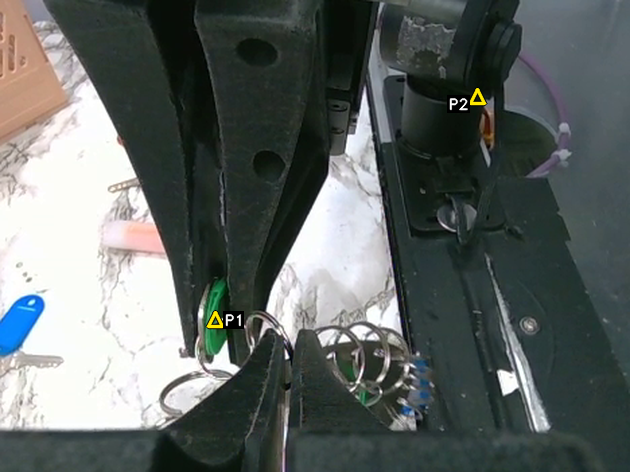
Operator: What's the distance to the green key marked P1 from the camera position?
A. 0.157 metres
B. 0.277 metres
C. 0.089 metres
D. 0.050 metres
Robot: A
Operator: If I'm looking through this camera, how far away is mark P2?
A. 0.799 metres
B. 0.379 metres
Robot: B
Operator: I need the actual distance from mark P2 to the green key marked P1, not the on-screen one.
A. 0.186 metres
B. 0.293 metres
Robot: B
